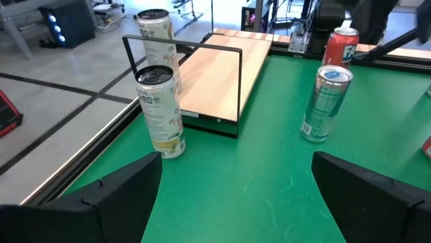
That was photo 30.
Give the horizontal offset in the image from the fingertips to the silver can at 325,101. Lining my fingers up with the silver can at 325,101 takes a sideways move of 16.6 cm to the right.
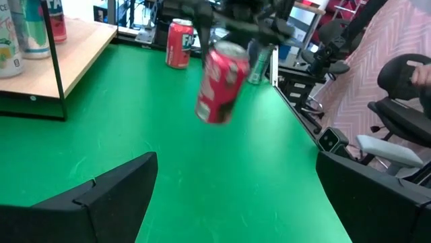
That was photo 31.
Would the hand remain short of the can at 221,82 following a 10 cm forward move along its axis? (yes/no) yes
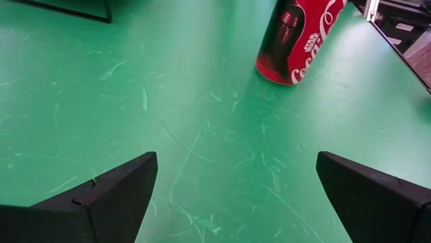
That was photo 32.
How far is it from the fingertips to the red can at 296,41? From the end effector fingertips to the red can at 296,41 it is 18.1 cm.
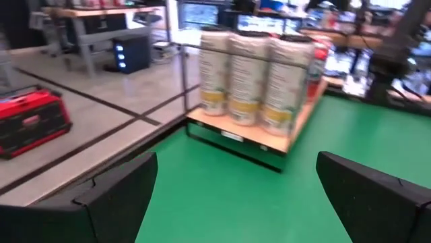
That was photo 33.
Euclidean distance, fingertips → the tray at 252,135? The separation between the fingertips and the tray at 252,135 measures 27.3 cm.
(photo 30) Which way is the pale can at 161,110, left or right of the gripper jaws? With the gripper as reference, the pale can at 161,110 sits to the left.
